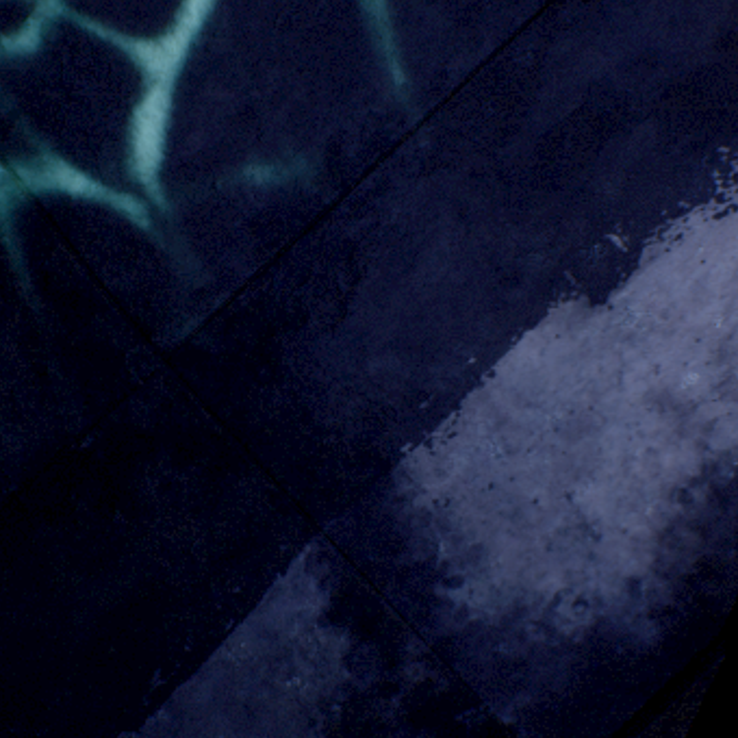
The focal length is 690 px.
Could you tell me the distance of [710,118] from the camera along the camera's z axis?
118 inches

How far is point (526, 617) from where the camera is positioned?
10.1 ft

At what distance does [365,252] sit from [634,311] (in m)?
1.18

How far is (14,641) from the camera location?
7.82 ft

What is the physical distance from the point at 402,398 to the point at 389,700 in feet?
4.13

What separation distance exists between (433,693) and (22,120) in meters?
2.72

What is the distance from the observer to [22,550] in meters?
2.42

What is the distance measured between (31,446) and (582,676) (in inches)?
98.6

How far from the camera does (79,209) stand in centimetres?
237

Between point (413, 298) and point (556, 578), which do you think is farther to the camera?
point (556, 578)

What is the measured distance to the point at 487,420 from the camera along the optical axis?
301 centimetres

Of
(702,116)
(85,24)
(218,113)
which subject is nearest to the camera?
(85,24)

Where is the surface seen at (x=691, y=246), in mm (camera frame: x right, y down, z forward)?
(1323, -508, 3071)

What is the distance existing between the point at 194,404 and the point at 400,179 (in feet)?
4.02

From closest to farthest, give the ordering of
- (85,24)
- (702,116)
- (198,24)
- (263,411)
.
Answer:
(85,24)
(198,24)
(263,411)
(702,116)

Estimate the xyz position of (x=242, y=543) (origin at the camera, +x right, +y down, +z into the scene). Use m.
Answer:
(-0.52, 0.71, 2.76)

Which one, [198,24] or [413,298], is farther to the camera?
[413,298]

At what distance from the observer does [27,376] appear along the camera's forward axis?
2392 millimetres

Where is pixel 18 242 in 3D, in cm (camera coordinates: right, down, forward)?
(-122, -44, 228)

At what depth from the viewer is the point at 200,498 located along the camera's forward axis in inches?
107

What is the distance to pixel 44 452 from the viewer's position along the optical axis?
96.3 inches

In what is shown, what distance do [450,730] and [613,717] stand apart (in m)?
0.74

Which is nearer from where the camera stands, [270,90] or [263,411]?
[270,90]
